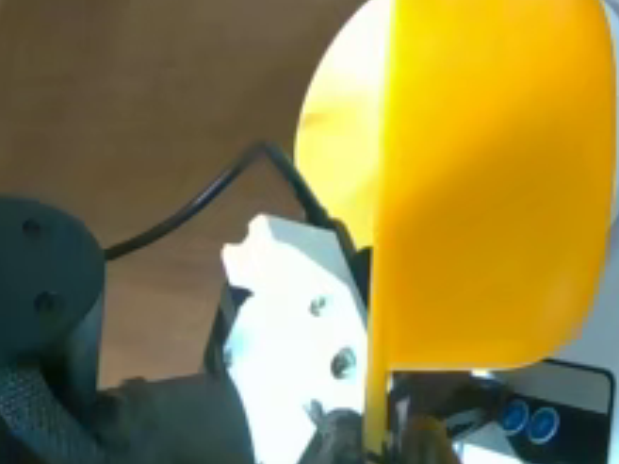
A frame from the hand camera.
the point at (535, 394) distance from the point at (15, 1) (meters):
0.839
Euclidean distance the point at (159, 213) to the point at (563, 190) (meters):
0.559
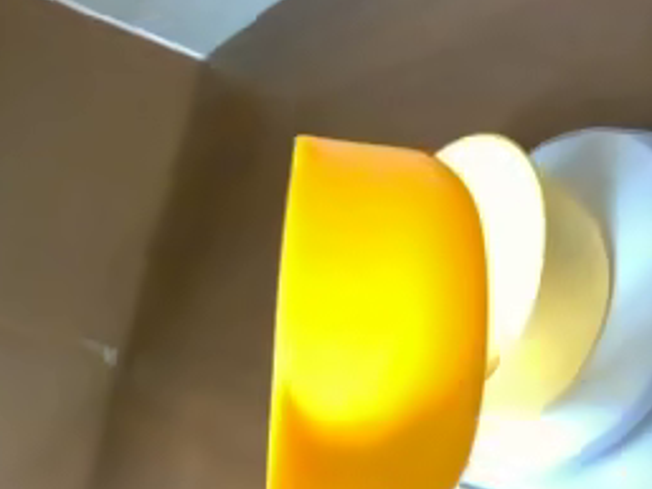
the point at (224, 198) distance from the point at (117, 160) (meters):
0.268
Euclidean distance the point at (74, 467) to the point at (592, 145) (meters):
0.875
